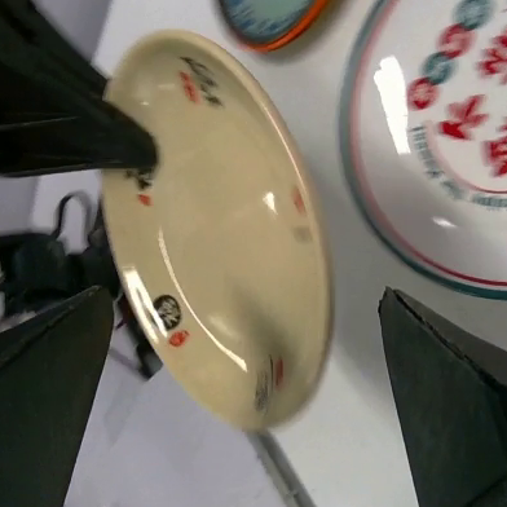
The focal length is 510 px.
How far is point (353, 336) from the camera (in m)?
0.362
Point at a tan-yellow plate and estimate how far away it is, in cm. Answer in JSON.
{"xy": [217, 241], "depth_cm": 20.9}
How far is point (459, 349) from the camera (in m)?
0.097
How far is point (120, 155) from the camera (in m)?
0.221
